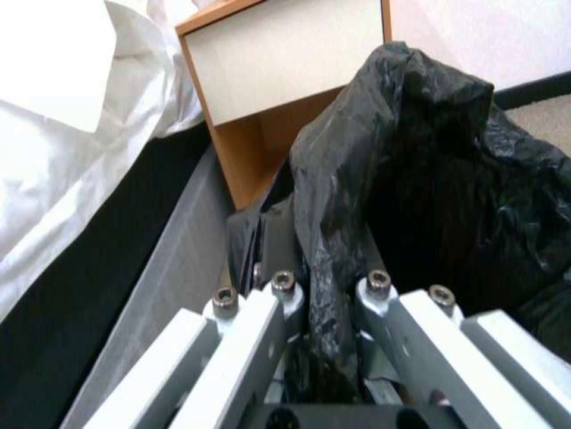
Between the black bag seen at [416, 179] and the point at [350, 353], the distance is 0.109 m.
Taking depth into account, the point at [483, 138] and the point at [269, 23] are 0.458 m apart.
A straight line from the point at [223, 168] to the point at [215, 119] would be 0.093 m long.
The z-distance from the camera to the black bag seen at [416, 179] is 0.169 m.
The straight-line distance between the point at [308, 283] and the point at [352, 67] is 0.515 m.
Seen from the camera, the point at [483, 138] lies at a depth of 0.164 m.
